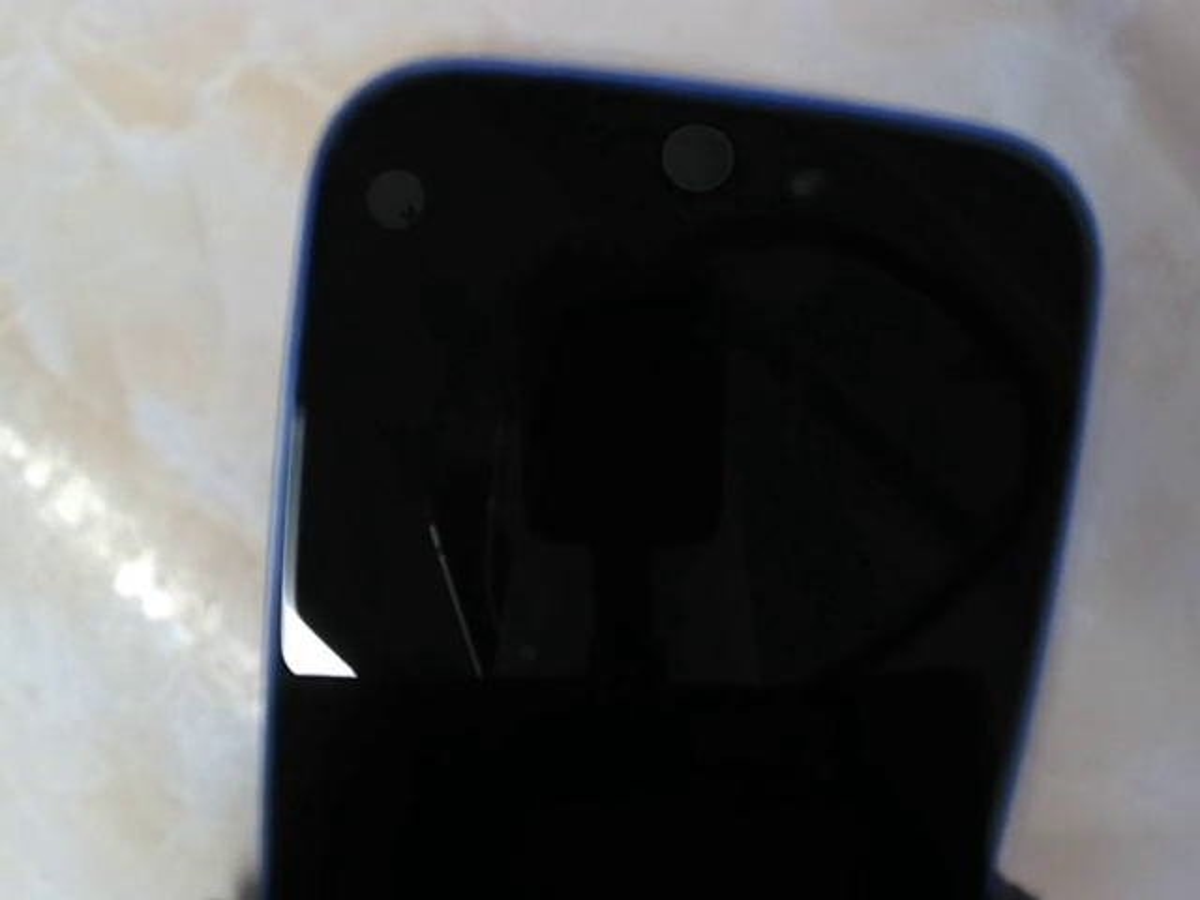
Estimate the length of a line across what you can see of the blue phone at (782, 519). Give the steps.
True size: about 7.7 cm
Opposite edges: (278, 469), (1057, 547)
Size in the image = sqrt((1057 - 278)^2 + (547 - 469)^2) = 783 px
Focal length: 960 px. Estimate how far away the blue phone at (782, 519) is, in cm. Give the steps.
Distance from the camera = focal length * true size / size in the image = 960 * 7.7 / 783 = 9.4 cm
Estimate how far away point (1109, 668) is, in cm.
9.2
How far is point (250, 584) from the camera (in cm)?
9.0
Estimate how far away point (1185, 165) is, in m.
0.087
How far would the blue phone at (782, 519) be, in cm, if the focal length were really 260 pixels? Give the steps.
Distance from the camera = focal length * true size / size in the image = 260 * 7.7 / 783 = 2.6 cm
